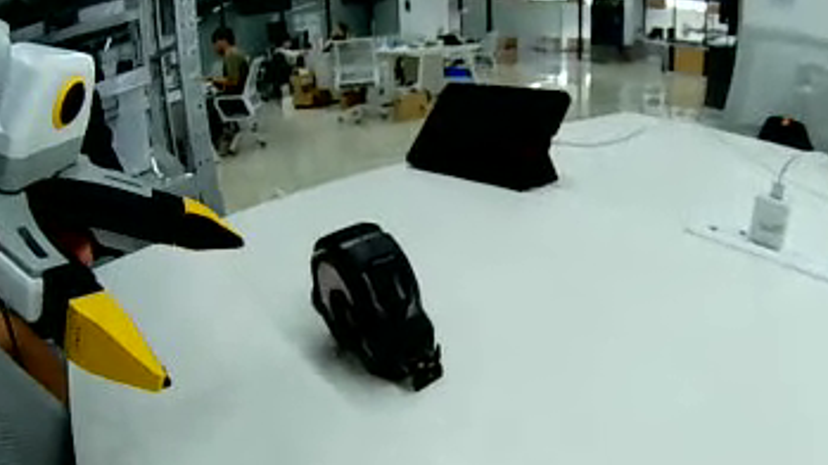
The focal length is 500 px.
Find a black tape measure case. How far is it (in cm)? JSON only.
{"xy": [366, 292], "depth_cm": 29.2}
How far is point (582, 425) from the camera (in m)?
0.273
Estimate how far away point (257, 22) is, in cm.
510.1
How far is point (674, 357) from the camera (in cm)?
32.5
